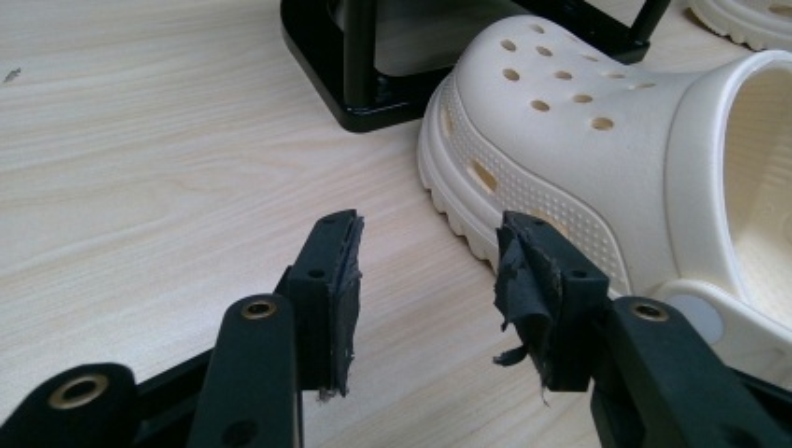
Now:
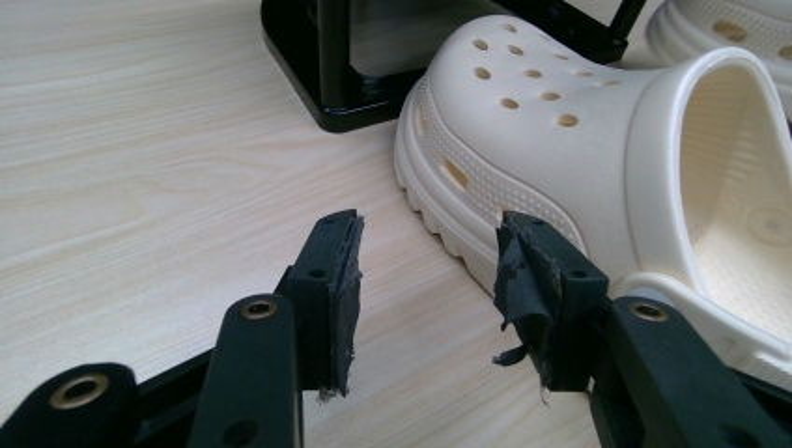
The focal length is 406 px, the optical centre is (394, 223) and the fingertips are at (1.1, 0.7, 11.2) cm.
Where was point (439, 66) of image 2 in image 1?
[467, 67]
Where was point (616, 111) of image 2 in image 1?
[654, 115]
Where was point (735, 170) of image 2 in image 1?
[772, 175]
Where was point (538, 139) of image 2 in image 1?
[571, 142]
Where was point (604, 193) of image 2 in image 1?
[642, 198]
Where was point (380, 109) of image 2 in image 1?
[403, 109]
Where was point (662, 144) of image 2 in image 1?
[705, 149]
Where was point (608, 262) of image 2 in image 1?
[645, 268]
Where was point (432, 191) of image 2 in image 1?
[458, 193]
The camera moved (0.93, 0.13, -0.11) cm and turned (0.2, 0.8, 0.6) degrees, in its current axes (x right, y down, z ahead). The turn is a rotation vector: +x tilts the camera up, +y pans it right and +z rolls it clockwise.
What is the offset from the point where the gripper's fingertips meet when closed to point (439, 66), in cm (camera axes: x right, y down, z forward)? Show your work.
Match in image 1: (467, 67)
Lens distortion: small
Corrected for the turn = (467, 67) rotated by (-0.2, -0.8, -0.6) degrees = (459, 68)
Shift in x = 459 - 439 = 20 px
Pixels from centre = 459 - 394 = 65 px
Depth = (focal length * move right - pixels from centre * move ahead) / shift = (406 * 0.93 - 65 * (-0.11)) / 20 = (377.58 - (-7.15)) / 20 = 384.73 / 20 = 19.2 cm
Right of the camera = (x - centre x) * depth / focal length = (439 - 394) * 19.2 / 406 = 2.1 cm
Down from the camera = (y - centre y) * depth / focal length = (66 - 223) * 19.2 / 406 = -7.4 cm
Offset = (right, down, depth) - fingertips = (2.1, -7.4, 19.2) - (1.1, 0.7, 11.2) = (1.0, -8.1, 8.0) cm
Would closing now pinch that exact spot? no
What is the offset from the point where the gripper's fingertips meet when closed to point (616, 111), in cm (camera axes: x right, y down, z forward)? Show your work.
Match in image 1: (654, 115)
Lens distortion: small
Corrected for the turn = (654, 115) rotated by (-0.2, -0.8, -0.6) degrees = (645, 115)
Shift in x = 645 - 616 = 29 px
Pixels from centre = 645 - 394 = 251 px
Depth = (focal length * move right - pixels from centre * move ahead) / shift = (406 * 0.93 - 251 * (-0.11)) / 29 = (377.58 - (-27.61)) / 29 = 405.19 / 29 = 14.0 cm
Right of the camera = (x - centre x) * depth / focal length = (616 - 394) * 14.0 / 406 = 7.7 cm
Down from the camera = (y - centre y) * depth / focal length = (111 - 223) * 14.0 / 406 = -3.9 cm
Offset = (right, down, depth) - fingertips = (7.7, -3.9, 14.0) - (1.1, 0.7, 11.2) = (6.6, -4.6, 2.8) cm
Would closing now pinch that exact spot? no
